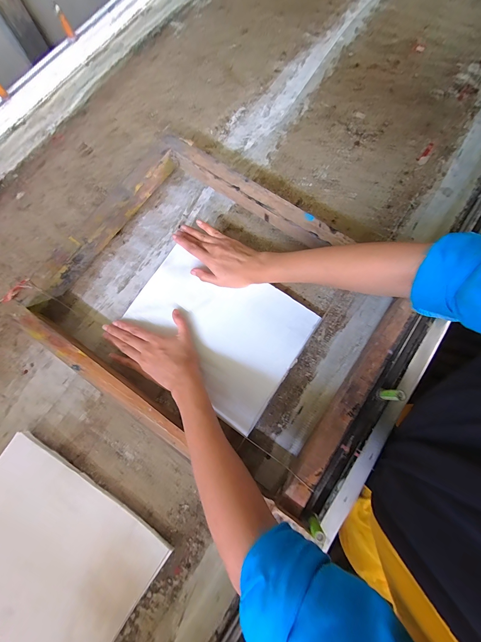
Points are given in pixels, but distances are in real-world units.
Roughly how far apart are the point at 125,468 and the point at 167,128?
61.0 centimetres

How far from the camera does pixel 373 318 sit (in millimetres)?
440

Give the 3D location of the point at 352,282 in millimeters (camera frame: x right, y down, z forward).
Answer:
(142, -49, 342)

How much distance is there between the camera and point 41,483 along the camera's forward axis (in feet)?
1.227

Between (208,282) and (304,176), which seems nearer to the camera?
(208,282)

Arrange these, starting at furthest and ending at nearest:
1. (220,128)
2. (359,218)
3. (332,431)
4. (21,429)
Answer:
(220,128) → (359,218) → (21,429) → (332,431)

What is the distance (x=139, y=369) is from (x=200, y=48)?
0.688 m

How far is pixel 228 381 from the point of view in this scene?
0.414m

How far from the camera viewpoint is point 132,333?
1.378 ft

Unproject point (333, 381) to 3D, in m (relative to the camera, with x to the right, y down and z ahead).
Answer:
(0.144, 0.094, 0.418)

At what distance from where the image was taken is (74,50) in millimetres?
561

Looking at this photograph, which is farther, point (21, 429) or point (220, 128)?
point (220, 128)

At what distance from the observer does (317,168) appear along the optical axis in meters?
0.507

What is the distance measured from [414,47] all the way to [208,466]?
891 mm

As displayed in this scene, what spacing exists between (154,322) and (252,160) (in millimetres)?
359

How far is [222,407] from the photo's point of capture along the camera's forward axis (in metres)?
0.401

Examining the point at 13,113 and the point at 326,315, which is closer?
the point at 326,315

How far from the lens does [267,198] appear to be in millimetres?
438

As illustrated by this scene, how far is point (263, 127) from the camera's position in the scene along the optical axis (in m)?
0.532

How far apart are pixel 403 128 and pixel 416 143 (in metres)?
0.038

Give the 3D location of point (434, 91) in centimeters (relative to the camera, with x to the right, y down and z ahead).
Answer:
(39.5, -46.8, 55.0)

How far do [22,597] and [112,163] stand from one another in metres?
0.678

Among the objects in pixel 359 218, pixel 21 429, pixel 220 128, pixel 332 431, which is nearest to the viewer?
pixel 332 431
